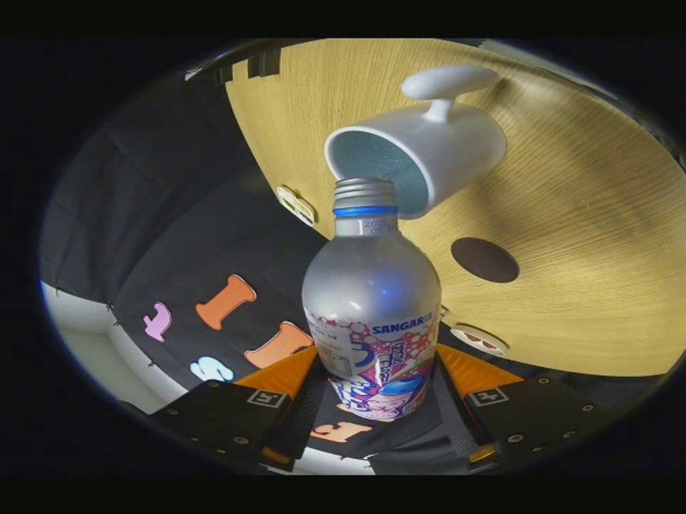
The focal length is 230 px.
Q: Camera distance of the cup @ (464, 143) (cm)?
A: I'd estimate 8.8 centimeters.
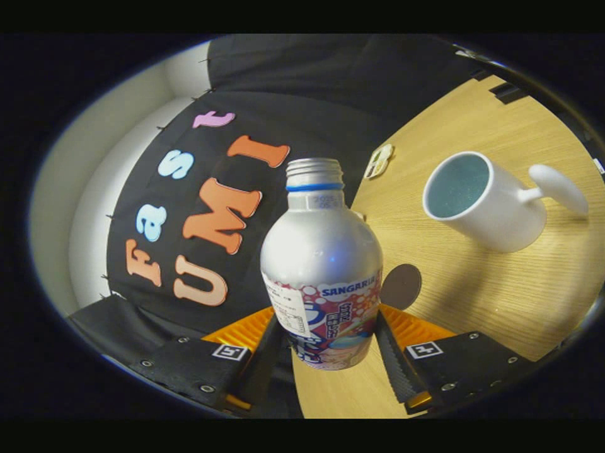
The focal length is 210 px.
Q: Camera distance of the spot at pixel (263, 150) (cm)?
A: I'd estimate 76.5 centimeters.
